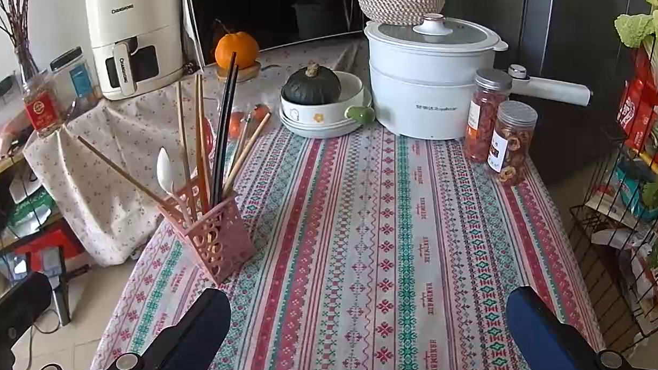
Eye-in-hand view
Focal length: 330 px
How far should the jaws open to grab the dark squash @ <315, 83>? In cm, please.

Roughly 9.6 centimeters.

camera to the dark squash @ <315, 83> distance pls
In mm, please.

533 millimeters, roughly.

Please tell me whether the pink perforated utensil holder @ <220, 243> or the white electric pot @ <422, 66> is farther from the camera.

I think the white electric pot.

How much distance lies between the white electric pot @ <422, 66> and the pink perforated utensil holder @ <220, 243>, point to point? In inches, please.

approx 14.3 inches

